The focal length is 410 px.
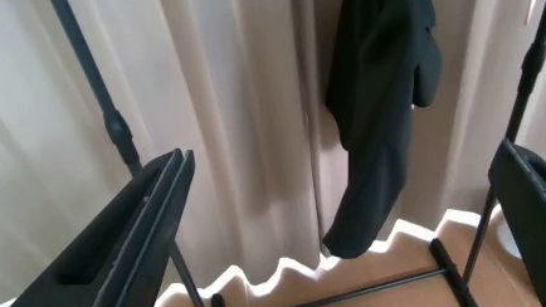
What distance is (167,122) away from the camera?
38.62 inches

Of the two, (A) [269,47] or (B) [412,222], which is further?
(B) [412,222]

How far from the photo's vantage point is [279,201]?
1.192 m

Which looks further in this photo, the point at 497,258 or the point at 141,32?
the point at 497,258

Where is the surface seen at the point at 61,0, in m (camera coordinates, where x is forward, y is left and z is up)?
(0.565, 0.271, 0.196)

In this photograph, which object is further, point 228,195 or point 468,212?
point 468,212

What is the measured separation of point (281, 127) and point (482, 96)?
57.8 centimetres

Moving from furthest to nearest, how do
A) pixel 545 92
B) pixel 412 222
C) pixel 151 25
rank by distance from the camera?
pixel 412 222, pixel 545 92, pixel 151 25

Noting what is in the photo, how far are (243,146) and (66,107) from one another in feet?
1.294

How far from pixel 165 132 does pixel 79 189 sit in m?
0.279

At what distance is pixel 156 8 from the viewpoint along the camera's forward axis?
0.822m

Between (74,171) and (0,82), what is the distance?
25.8 centimetres

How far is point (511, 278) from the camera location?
49.22 inches

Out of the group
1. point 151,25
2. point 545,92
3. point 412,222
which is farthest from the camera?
point 412,222

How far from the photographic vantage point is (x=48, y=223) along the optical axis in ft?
3.776

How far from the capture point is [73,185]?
1060 mm

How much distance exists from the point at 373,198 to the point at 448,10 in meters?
0.580

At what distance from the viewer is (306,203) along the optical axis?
117.6cm

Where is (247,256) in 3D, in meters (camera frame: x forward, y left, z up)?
(1.254, 0.077, -0.315)

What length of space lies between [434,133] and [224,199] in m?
0.611

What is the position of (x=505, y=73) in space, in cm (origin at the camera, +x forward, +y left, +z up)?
(104.9, -61.8, 21.4)

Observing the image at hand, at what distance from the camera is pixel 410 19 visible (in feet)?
1.537

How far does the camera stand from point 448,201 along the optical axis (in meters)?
1.332
